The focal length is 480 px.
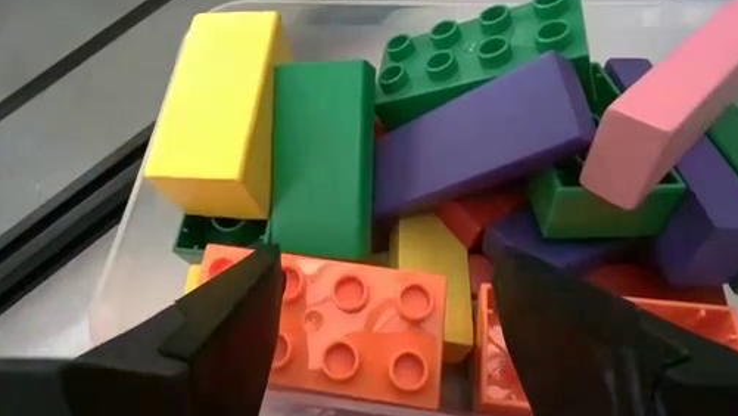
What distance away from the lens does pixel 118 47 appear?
1.412 m

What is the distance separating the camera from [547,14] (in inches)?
5.57

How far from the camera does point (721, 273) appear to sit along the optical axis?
0.129 meters

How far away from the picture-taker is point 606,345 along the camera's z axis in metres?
0.069

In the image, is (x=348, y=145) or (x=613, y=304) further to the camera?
(x=348, y=145)

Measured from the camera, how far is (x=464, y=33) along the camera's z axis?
0.508ft

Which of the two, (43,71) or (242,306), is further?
(43,71)

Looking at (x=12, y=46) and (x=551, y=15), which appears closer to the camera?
(x=551, y=15)

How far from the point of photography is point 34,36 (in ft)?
4.877

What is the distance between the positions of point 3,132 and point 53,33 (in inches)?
16.03

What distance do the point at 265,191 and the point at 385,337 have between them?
0.193 feet

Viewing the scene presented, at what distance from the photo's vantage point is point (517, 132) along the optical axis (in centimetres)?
12.5

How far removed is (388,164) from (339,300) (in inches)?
2.04

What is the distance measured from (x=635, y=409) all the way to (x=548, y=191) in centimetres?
7.6

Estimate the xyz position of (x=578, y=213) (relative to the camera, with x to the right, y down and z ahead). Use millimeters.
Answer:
(55, 1, 132)

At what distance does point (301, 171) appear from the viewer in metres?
0.147

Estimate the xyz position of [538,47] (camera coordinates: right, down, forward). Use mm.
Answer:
(48, -45, 137)

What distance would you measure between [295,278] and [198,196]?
0.043m

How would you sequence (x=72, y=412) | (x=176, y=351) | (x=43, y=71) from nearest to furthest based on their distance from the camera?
(x=72, y=412), (x=176, y=351), (x=43, y=71)

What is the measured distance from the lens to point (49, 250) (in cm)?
18.8

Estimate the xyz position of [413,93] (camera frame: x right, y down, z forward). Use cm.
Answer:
(1.3, -3.6, 14.9)

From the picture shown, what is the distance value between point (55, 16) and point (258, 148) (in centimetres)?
183.6

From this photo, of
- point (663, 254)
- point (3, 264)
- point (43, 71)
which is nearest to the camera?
point (663, 254)
